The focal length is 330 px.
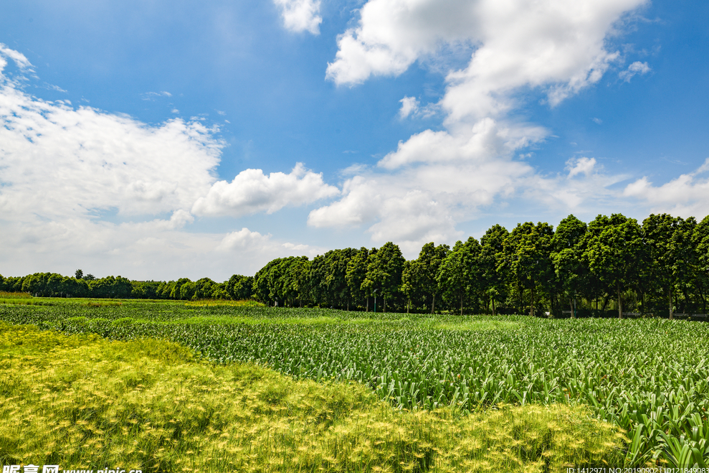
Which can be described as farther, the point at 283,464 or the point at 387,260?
the point at 387,260

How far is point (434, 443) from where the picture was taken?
411 cm

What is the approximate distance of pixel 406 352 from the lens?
10798 millimetres

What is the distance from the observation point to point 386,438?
13.3 ft

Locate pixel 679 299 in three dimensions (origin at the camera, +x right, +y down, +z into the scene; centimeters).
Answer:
(5005, 988, 5047)

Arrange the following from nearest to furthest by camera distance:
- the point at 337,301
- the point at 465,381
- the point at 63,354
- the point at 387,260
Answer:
the point at 465,381
the point at 63,354
the point at 387,260
the point at 337,301

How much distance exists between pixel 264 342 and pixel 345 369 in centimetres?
645

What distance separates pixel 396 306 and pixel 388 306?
2671 millimetres

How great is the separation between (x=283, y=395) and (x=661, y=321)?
98.8 feet

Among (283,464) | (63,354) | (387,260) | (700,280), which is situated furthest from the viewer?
(387,260)

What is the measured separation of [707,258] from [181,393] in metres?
43.1

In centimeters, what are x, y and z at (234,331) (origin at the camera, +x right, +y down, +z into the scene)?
(-656, 525, 1817)

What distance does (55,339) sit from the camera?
1184cm

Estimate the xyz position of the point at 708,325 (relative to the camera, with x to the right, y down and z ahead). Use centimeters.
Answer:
(2383, 605, 2200)

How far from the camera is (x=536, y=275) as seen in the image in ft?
128

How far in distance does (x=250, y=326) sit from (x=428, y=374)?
53.1 feet

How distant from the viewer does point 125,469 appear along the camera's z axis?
11.6ft

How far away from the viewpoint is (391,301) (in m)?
62.8

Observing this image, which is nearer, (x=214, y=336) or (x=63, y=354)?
(x=63, y=354)

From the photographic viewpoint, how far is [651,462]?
156 inches

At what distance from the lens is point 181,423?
474cm

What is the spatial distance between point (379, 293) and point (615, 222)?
110ft

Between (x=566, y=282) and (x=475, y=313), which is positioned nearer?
(x=566, y=282)
